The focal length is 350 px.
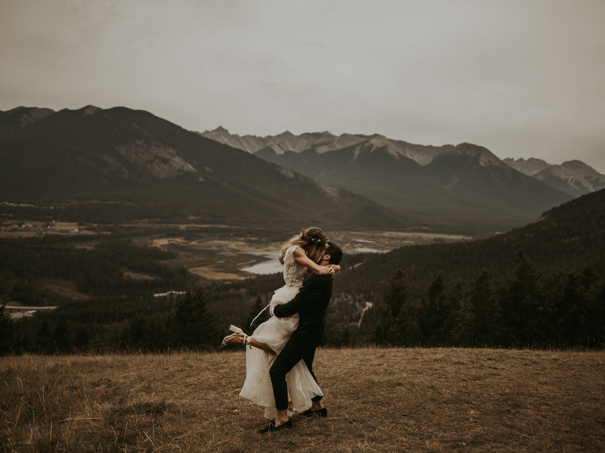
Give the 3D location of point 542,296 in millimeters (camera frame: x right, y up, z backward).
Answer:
(20211, -5950, -28993)

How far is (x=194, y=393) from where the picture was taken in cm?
751

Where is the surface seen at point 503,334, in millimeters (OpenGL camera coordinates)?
(16436, -8889, -28225)

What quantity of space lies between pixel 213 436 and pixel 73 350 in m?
20.7

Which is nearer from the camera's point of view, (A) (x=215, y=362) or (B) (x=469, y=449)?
(B) (x=469, y=449)

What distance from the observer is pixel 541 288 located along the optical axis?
30.6 m

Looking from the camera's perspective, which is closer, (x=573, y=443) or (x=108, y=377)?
(x=573, y=443)

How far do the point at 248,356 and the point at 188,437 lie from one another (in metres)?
1.43

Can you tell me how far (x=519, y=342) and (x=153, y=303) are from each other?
69.5 metres

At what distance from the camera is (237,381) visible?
27.9ft

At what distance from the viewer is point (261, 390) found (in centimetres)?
555

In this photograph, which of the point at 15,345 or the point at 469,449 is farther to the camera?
the point at 15,345

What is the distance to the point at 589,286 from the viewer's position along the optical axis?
2946cm

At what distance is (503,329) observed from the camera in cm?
2819

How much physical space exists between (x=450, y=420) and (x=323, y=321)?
2728mm

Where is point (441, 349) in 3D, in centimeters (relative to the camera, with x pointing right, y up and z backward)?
(482, -429, -1193)

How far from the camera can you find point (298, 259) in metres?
5.23

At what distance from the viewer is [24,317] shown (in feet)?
200

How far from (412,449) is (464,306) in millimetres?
35232

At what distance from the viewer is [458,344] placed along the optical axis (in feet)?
89.1

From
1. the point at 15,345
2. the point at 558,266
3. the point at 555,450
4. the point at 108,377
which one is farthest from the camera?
the point at 558,266

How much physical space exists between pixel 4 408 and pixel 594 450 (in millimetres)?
8912

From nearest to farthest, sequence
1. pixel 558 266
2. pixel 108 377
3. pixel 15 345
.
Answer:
pixel 108 377 → pixel 15 345 → pixel 558 266
